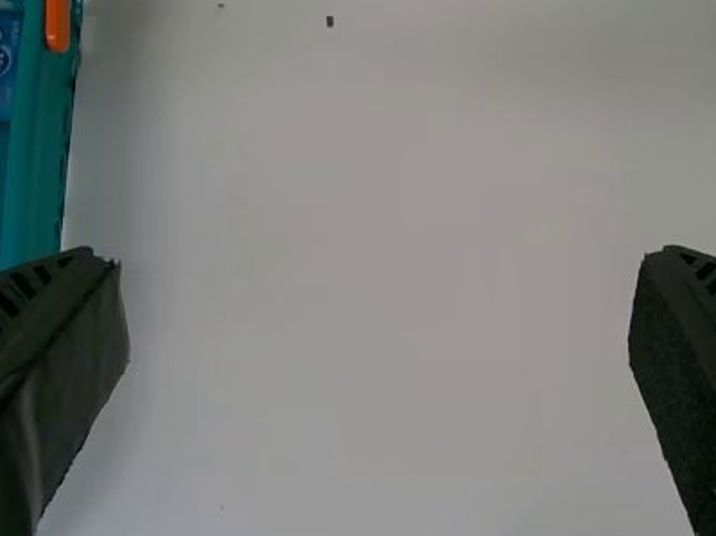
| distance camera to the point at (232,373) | 0.358 m |
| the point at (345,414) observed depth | 0.356 m |
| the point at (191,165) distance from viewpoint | 0.367 m |
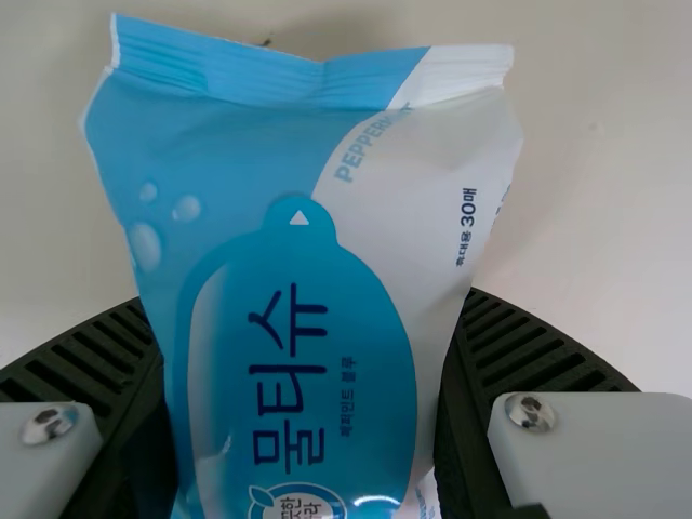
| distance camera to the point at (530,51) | 0.112 m |
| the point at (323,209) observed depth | 0.073 m |
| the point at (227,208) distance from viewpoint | 0.072 m |
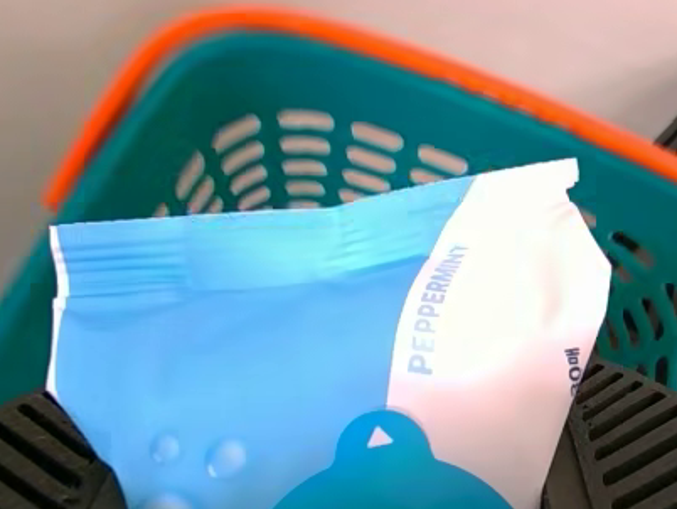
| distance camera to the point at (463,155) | 0.314 m |
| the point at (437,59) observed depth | 0.286 m |
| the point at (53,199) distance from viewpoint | 0.229 m |
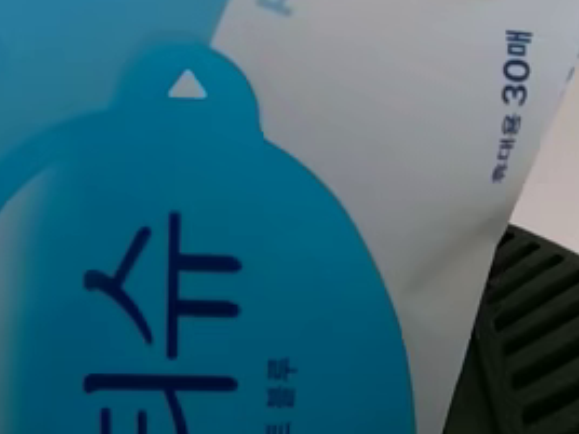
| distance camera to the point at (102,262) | 0.077 m |
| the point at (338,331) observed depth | 0.081 m |
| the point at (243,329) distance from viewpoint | 0.080 m |
